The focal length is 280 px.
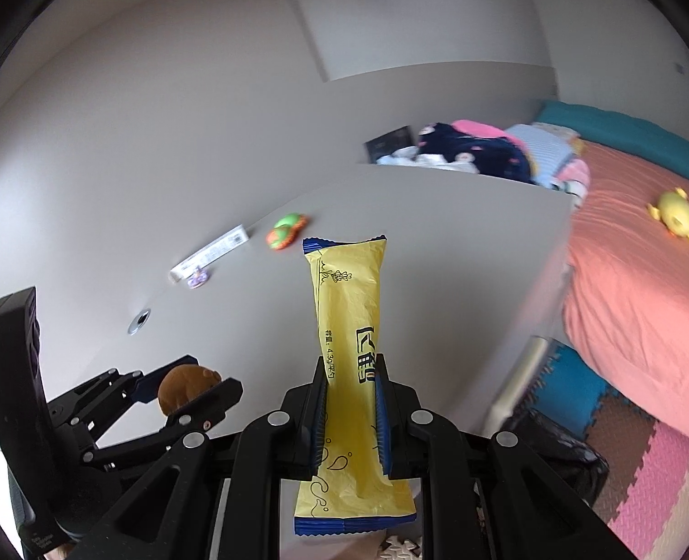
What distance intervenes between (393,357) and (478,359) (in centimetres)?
6.7

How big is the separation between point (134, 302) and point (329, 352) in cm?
52.7

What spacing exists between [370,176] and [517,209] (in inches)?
12.30

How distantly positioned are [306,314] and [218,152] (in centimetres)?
38.6

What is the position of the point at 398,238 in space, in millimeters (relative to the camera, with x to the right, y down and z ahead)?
(65, -51, 334)

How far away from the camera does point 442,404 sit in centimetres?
16.8

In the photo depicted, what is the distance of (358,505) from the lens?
78 mm

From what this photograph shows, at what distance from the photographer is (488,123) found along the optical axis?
93.0cm

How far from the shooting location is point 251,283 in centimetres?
36.9

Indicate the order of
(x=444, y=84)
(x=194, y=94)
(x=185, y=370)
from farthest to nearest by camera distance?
(x=444, y=84) → (x=194, y=94) → (x=185, y=370)

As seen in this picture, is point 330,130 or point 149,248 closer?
point 149,248

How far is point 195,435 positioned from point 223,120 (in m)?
0.543

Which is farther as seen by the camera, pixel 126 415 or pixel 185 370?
pixel 126 415

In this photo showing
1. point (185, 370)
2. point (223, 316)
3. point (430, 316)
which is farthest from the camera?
point (223, 316)

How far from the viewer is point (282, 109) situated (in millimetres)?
492

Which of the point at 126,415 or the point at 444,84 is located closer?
the point at 126,415

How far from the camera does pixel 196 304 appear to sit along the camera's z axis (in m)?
0.386

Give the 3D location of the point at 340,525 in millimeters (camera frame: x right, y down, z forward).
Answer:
(-2, 90, 74)

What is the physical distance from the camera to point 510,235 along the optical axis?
0.891 feet

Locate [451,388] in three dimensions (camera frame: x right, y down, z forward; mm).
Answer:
(75, 75, 175)

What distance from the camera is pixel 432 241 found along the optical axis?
0.307m

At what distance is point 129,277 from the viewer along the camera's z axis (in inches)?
16.72

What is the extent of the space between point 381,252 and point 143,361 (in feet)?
1.262
